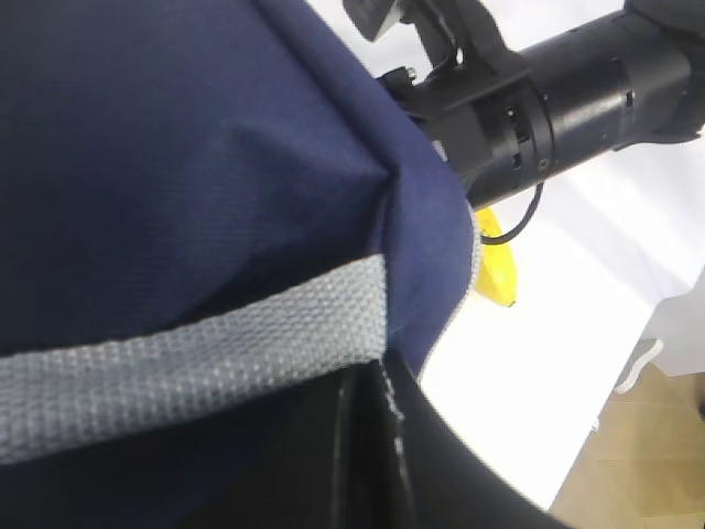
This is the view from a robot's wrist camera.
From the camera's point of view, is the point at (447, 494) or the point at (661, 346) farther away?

Probably the point at (661, 346).

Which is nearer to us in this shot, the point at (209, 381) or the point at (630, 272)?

Closer: the point at (209, 381)

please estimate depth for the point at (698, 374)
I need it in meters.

Close to 1.777 m.

